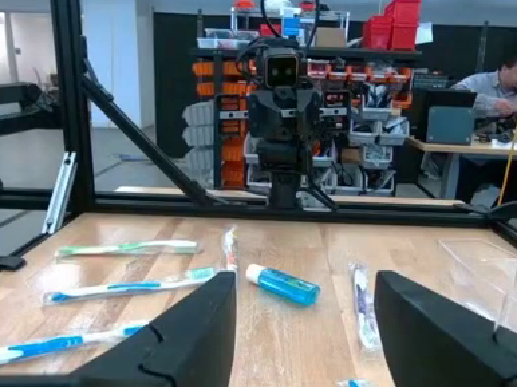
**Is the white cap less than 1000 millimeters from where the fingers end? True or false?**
true

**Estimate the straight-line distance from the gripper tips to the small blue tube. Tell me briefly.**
About 401 millimeters.

